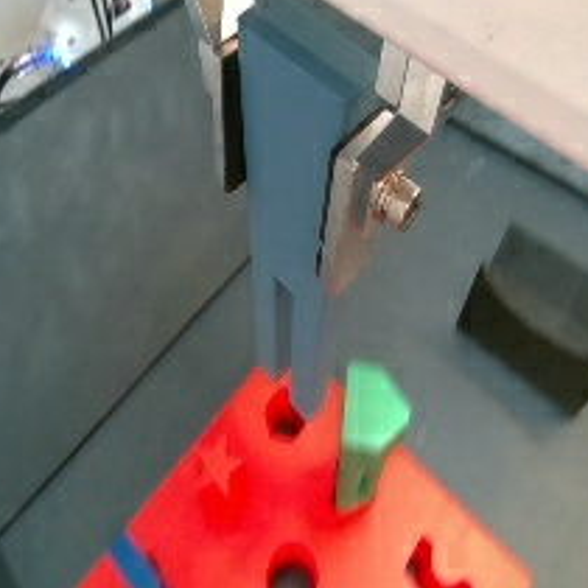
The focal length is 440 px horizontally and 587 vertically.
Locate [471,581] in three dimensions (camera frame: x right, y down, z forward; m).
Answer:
(0.123, 0.149, 0.309)

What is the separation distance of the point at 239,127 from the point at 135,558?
219 mm

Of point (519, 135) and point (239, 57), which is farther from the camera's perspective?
point (519, 135)

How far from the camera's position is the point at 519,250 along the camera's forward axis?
1.590ft

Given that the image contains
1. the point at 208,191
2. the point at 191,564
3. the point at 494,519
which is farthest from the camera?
the point at 208,191

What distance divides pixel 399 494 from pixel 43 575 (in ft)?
0.97

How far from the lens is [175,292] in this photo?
450 millimetres

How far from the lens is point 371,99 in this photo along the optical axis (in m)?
0.11

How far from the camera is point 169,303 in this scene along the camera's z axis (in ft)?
1.47

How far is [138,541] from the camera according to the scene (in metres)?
0.31

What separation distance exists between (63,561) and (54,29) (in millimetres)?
525

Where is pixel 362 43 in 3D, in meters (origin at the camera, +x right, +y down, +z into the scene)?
(0.091, -0.252, 0.597)

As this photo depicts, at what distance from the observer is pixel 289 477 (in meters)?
0.34

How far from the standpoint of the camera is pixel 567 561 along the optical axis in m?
0.36

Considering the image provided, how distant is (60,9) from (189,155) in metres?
0.29

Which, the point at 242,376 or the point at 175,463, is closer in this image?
the point at 175,463

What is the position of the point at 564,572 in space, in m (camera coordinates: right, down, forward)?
(0.214, 0.166, 0.360)

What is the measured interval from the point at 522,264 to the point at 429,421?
0.572ft

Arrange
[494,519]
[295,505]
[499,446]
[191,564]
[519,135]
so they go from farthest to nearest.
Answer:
[519,135], [499,446], [494,519], [295,505], [191,564]

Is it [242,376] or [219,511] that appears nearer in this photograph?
[219,511]

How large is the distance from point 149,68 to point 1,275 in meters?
0.21

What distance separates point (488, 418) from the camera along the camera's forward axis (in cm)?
42.1

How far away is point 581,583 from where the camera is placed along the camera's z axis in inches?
14.07
